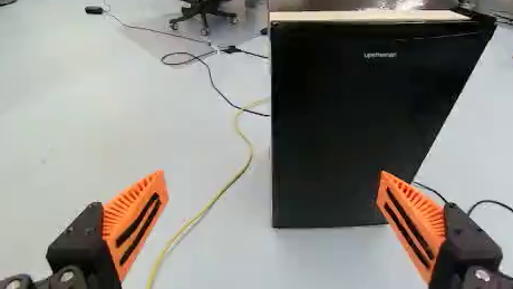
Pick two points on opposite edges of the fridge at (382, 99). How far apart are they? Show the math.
Physical size ~ 45.4 cm
Endpoints: (271, 102), (458, 98)
Size in the image = sqrt((458 - 271)**2 + (102 - 98)**2) = 187 px
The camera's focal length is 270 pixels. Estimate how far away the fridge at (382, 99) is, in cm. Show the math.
Depth = focal length * physical size / size in the image = 270 * 45.4 / 187 = 65.6 cm
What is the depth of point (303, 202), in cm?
91.4
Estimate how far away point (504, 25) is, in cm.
269.2
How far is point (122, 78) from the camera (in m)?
1.889
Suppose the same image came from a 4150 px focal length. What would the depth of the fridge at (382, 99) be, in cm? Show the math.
Depth = focal length * physical size / size in the image = 4150 * 45.4 / 187 = 1007.5 cm
